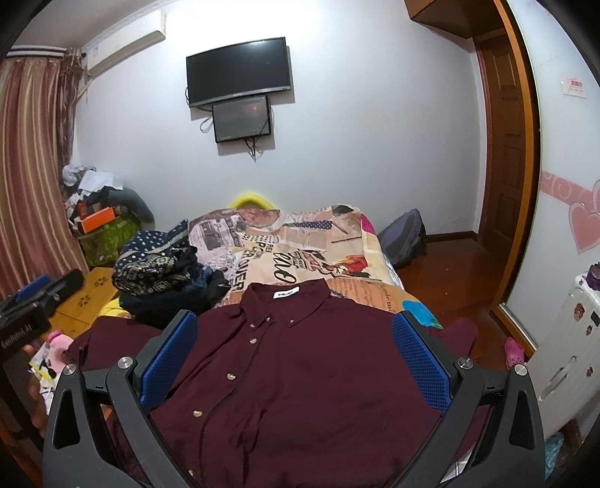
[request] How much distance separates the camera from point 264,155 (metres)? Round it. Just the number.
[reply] 1.52
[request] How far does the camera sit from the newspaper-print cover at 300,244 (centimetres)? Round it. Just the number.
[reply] 86
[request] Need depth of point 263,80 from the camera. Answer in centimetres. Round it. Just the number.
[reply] 122
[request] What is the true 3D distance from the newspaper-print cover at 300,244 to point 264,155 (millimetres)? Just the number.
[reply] 941
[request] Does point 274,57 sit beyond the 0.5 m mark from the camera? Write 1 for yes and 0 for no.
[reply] 1
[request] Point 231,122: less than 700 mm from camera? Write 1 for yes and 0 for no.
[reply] 0
